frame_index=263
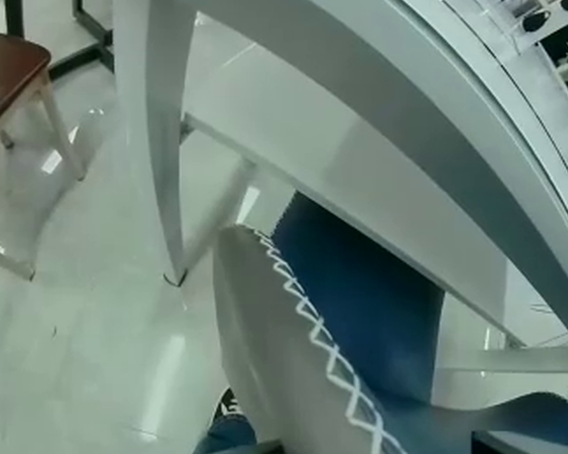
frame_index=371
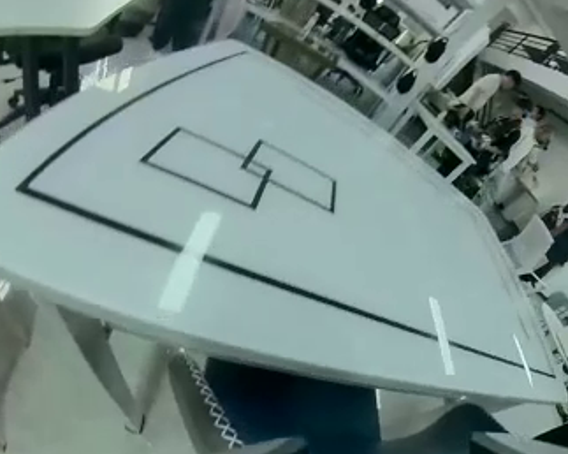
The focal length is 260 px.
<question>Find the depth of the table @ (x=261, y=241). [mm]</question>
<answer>208 millimetres.</answer>
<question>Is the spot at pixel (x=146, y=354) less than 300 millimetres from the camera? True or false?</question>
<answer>False.</answer>
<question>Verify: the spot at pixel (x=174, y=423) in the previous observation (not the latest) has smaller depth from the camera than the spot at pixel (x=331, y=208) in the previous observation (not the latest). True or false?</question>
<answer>False.</answer>
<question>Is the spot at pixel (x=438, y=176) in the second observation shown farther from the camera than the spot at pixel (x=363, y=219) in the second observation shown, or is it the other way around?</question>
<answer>The spot at pixel (x=438, y=176) in the second observation shown.</answer>
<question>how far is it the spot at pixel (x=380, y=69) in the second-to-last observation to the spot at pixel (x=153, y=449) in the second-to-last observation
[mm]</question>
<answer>860 millimetres.</answer>
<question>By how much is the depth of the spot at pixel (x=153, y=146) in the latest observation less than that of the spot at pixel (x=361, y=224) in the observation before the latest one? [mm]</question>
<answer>71 millimetres.</answer>
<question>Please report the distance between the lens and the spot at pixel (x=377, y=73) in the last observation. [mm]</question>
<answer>2824 millimetres.</answer>
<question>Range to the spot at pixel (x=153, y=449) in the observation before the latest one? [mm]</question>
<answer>555 millimetres.</answer>
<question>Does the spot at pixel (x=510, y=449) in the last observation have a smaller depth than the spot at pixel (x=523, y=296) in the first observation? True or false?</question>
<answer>True.</answer>
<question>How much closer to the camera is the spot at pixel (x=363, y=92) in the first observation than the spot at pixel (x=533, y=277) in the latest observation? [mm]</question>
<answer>1433 millimetres.</answer>
